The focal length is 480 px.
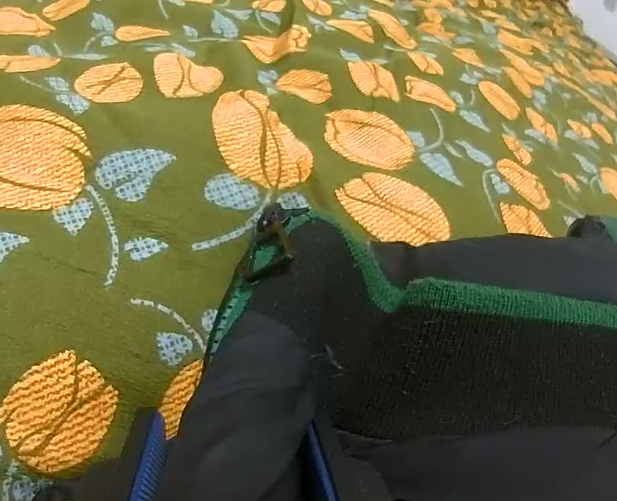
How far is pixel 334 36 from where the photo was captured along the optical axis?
0.293 metres

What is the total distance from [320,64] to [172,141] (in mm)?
127

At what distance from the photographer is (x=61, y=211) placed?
0.394 feet

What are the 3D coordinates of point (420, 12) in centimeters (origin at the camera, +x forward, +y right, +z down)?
(50.1, 13.8, -27.6)

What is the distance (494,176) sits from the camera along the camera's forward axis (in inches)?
9.27

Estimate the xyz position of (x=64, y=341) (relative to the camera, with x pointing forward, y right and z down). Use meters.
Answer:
(0.096, -0.054, 0.020)

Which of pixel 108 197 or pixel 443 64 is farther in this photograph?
pixel 443 64

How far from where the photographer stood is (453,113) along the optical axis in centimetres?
27.2

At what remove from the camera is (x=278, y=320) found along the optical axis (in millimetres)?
113

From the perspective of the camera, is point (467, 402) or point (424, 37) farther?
point (424, 37)

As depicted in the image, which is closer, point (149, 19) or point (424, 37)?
point (149, 19)

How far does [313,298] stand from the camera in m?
0.116

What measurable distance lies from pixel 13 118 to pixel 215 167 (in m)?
0.074

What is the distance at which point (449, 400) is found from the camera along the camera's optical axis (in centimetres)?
11.1

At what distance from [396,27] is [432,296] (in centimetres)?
31.2

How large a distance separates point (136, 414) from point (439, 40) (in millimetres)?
406

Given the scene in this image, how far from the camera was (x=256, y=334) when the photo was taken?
0.361 feet

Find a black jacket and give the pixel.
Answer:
[583, 489]
